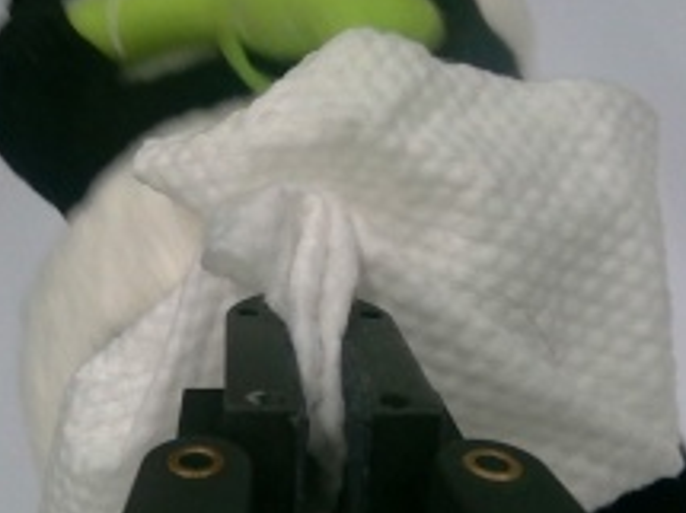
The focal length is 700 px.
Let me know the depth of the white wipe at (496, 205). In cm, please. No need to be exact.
11 cm
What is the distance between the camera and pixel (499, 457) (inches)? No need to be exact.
3 in
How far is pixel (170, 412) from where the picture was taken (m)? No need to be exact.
0.10 m
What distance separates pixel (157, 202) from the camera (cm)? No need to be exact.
12 cm
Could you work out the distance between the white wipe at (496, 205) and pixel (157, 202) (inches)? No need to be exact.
2 in
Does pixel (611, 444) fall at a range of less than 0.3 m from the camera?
yes
